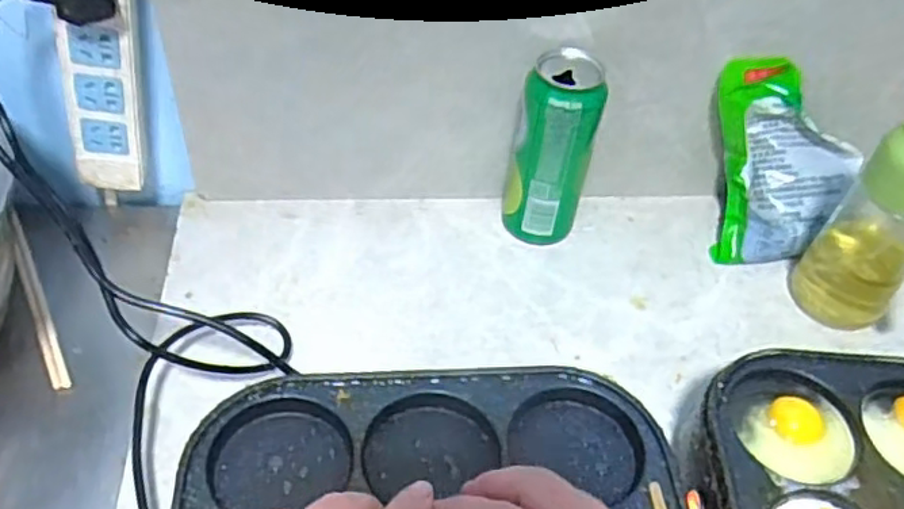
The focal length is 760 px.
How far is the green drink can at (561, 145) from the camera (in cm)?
64.5
